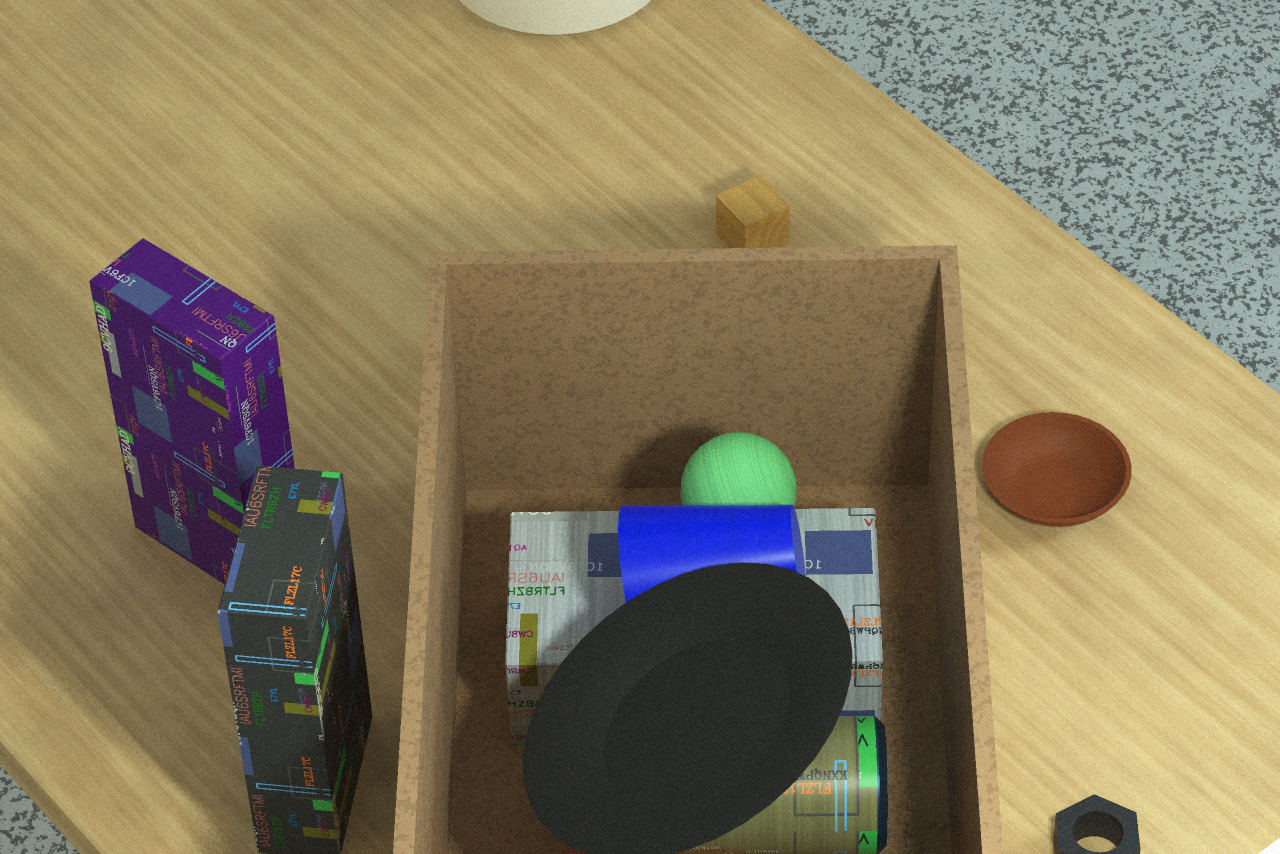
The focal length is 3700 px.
What's the distance from my viewpoint to the plate at (687, 710)? Use a full sentence. Measured from the camera, the plate at (687, 710) is 1.69 metres away.
I'm checking: the box at (296, 660) further than 0.7 metres from the camera? Return a boolean. True
In this picture, how far from the camera is the ball at (738, 473)? Use a full sentence. From the lens, the ball at (738, 473) is about 1.78 metres away.
